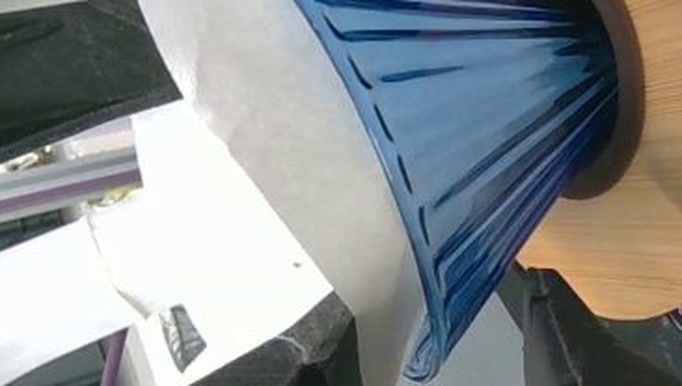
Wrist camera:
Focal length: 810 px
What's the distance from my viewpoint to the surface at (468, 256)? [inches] 5.5 inches.
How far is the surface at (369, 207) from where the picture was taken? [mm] 126 millimeters.
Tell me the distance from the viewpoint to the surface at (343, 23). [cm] 13.4 centimeters.
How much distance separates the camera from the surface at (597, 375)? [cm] 8.8 centimeters.
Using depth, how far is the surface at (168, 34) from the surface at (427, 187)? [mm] 46 millimeters.
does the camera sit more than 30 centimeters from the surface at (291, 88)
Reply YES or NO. NO.
